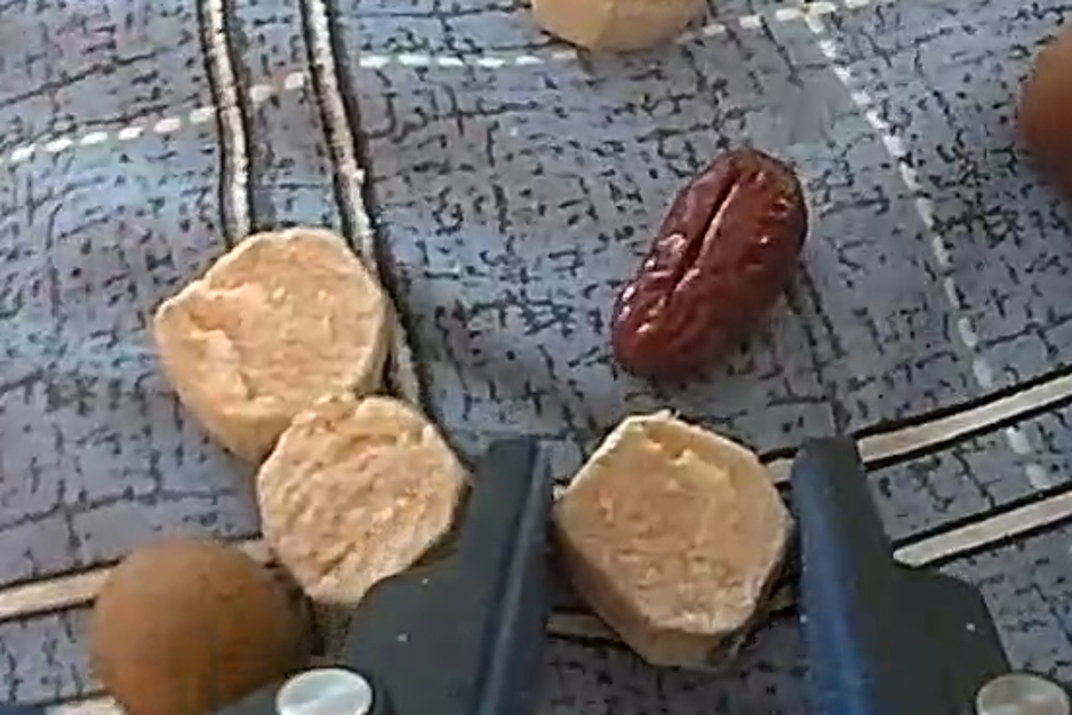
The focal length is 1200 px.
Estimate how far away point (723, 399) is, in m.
0.137
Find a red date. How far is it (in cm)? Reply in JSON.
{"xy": [711, 263], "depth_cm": 13.5}
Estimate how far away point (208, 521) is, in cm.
12.4
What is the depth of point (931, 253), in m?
0.150
